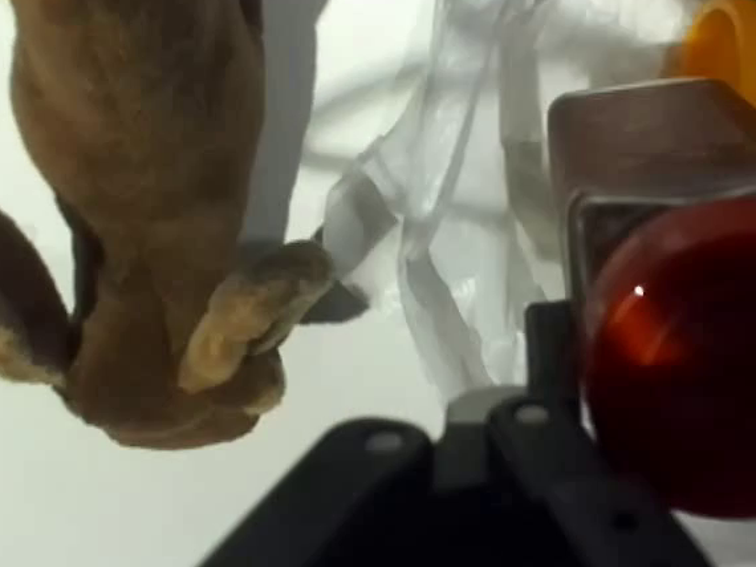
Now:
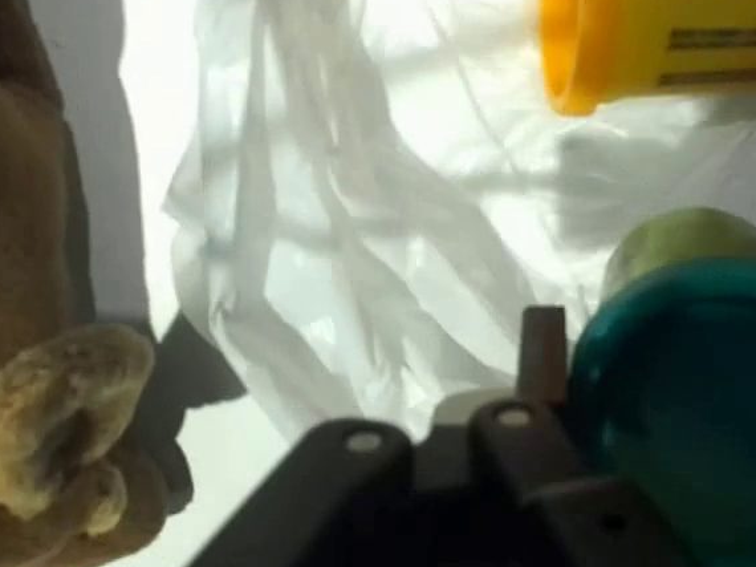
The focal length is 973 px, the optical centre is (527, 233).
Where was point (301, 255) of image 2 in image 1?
[468, 225]
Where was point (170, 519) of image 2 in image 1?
[250, 418]
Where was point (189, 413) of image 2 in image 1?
[293, 328]
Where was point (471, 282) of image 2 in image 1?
hidden
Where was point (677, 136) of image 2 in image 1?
out of view
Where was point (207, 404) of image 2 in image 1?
[314, 323]
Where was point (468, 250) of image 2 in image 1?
hidden
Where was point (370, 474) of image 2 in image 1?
on the gripper
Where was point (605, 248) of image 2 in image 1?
hidden
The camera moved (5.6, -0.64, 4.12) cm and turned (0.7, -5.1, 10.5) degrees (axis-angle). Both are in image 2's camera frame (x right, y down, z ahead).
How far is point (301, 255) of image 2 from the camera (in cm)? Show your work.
In image 1: (468, 225)
Lens distortion: small
Without the rotation = (468, 225) rotated by (-0.7, 5.1, -10.5) degrees = (555, 240)
Parallax in x = 555 - 301 = 254 px
Pixels from centre = 555 - 527 = 28 px
Depth = (focal length * move right - pixels from centre * move ahead) / parallax = (973 * 5.6 - 28 * 4.12) / 254 = (5448.8 - 115.36) / 254 = 5333.44 / 254 = 21.0 cm
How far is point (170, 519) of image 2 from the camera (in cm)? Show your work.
In image 1: (250, 418)
Lens distortion: small
Without the rotation = (250, 418) rotated by (-0.7, 5.1, -10.5) degrees = (379, 465)
Parallax in x = 379 - 170 = 209 px
Pixels from centre = 379 - 527 = -148 px
Depth = (focal length * move right - pixels from centre * move ahead) / parallax = (973 * 5.6 - (-148) * 4.12) / 209 = (5448.8 - (-609.76)) / 209 = 6058.56 / 209 = 29.0 cm
